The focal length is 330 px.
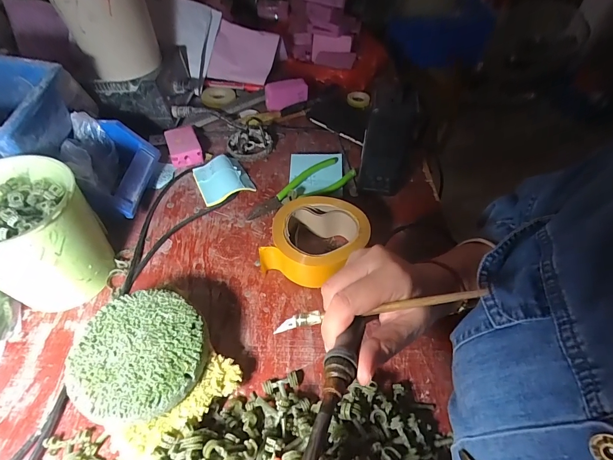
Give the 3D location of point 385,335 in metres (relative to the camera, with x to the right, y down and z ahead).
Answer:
(0.055, 0.074, 0.236)

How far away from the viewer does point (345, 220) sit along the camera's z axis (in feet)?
1.29

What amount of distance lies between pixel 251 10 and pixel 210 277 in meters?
0.73

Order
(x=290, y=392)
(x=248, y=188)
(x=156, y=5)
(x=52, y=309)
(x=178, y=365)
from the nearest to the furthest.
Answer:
(x=178, y=365), (x=290, y=392), (x=52, y=309), (x=248, y=188), (x=156, y=5)

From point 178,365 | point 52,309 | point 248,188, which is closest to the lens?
point 178,365

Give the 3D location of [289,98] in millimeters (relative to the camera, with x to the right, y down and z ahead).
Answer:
(-30, -226, 575)

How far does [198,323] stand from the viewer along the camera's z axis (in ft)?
0.94

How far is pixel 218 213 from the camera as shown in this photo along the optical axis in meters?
0.44

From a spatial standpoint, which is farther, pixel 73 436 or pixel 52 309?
pixel 52 309

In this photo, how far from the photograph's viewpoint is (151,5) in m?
0.54

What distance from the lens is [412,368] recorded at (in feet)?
1.06

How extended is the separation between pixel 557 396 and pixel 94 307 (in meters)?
0.41

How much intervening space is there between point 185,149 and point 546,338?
468 mm

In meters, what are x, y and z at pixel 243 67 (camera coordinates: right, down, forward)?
(-0.118, -0.303, 0.624)

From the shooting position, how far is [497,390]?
21.6 cm

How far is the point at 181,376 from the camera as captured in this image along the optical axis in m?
0.26

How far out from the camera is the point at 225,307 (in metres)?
0.36

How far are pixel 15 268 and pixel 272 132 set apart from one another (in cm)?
38.4

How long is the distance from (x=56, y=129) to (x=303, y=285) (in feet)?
1.14

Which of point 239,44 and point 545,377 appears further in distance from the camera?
point 239,44

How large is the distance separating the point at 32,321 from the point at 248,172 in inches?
12.18

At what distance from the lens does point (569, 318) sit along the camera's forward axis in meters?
0.20

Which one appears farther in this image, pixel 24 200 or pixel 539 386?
pixel 24 200
